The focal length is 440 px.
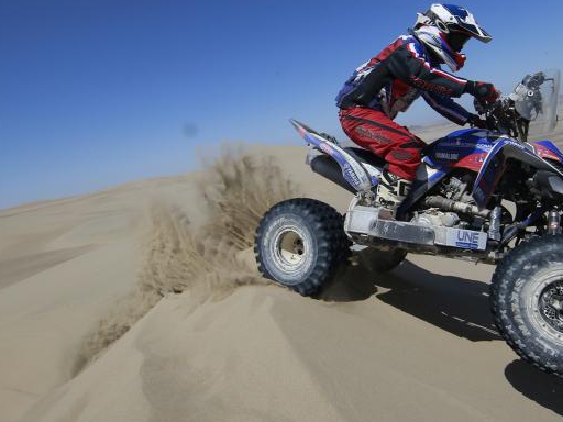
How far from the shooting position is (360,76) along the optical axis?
3649mm

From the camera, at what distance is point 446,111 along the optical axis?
3917mm

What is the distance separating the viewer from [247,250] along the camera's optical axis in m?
5.49

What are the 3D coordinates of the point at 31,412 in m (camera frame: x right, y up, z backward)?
(-1.96, -1.58, -3.70)

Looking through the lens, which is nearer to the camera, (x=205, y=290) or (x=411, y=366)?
(x=411, y=366)

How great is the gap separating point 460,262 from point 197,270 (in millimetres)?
3659

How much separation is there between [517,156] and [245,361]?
2334 mm

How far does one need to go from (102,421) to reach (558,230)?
308 cm

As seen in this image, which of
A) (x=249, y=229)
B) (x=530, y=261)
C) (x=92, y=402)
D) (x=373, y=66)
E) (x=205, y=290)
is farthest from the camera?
(x=249, y=229)

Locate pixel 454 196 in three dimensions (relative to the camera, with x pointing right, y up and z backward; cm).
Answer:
(138, 12, -339)

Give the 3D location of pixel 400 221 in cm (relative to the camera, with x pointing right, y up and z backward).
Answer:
(98, -8, -355)

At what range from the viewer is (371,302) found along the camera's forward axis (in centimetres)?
387

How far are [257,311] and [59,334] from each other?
4125 millimetres

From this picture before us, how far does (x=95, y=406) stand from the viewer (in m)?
2.89

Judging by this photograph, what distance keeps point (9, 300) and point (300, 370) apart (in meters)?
7.64

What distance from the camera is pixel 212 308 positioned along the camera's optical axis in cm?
386

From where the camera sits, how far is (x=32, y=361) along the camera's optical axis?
5663mm

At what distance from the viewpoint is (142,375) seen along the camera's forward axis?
2885mm

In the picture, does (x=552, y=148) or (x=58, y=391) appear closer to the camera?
(x=552, y=148)

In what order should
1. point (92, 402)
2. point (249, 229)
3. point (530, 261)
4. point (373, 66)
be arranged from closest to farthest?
point (530, 261) → point (92, 402) → point (373, 66) → point (249, 229)

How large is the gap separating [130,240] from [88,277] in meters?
2.90

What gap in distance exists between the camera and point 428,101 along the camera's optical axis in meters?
3.94

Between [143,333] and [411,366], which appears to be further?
[143,333]
